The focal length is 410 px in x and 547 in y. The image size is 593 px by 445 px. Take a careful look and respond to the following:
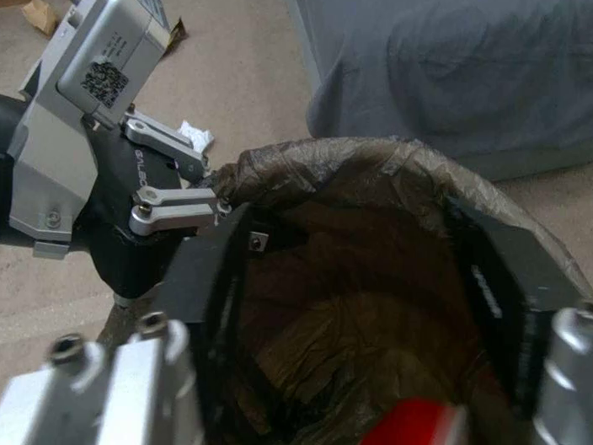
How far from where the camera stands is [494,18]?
577mm

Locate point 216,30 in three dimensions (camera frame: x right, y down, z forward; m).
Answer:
(-0.248, -0.447, 1.294)

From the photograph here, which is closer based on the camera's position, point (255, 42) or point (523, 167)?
point (523, 167)

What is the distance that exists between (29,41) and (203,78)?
663mm

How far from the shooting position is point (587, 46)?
1.947ft

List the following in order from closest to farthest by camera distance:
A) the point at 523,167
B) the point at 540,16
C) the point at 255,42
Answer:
the point at 540,16
the point at 523,167
the point at 255,42

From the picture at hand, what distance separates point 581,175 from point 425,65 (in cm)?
45.1

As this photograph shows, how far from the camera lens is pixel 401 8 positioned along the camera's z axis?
0.597 metres

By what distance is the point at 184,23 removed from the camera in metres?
1.345

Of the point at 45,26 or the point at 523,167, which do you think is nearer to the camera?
the point at 523,167

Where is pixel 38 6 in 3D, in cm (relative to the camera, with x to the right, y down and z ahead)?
(-85.0, -53.5, 139.4)

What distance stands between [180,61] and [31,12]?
0.597 metres

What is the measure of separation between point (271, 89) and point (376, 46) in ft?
1.695

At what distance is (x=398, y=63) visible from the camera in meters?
0.586

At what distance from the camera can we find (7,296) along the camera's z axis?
28.61 inches

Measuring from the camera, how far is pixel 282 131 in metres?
0.954

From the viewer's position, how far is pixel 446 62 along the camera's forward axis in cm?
59.5

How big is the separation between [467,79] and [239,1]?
0.995 metres

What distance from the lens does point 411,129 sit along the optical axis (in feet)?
2.092

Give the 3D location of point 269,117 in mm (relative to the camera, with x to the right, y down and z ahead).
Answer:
(-64, -188, 992)

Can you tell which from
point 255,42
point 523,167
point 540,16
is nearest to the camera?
point 540,16

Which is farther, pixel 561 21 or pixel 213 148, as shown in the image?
pixel 213 148

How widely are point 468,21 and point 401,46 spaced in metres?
0.104
